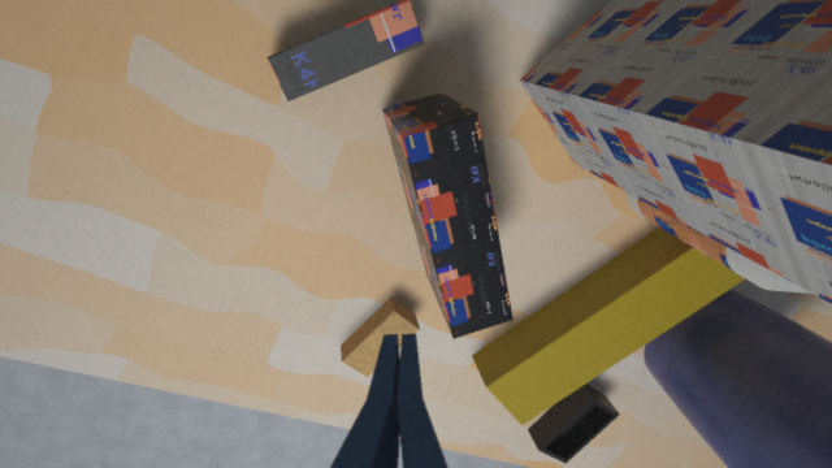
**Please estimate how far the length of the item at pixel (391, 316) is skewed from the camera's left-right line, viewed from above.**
45°.

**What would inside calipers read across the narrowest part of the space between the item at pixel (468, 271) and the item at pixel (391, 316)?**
3.2 cm.

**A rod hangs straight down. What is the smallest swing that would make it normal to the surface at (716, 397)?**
87°.

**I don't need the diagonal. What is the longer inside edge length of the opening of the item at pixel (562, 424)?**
6.7 cm.

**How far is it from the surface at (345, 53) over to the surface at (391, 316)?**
18.9 cm.

